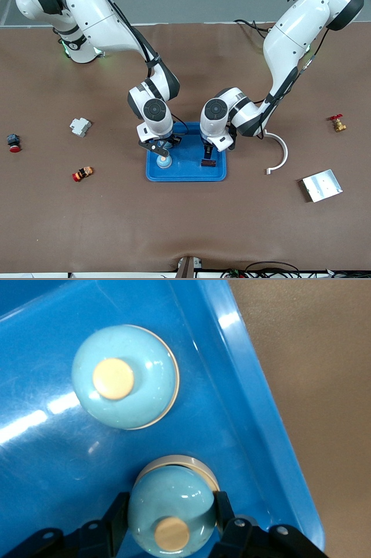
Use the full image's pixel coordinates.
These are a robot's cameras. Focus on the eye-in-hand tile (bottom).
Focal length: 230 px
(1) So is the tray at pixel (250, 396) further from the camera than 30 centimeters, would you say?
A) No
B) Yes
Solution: A) No
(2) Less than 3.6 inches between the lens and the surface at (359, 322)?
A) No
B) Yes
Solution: A) No
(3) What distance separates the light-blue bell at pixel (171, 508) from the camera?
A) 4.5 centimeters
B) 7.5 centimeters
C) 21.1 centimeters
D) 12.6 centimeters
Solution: D) 12.6 centimeters
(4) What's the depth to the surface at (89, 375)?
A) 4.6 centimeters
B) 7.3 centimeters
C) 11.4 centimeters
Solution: C) 11.4 centimeters
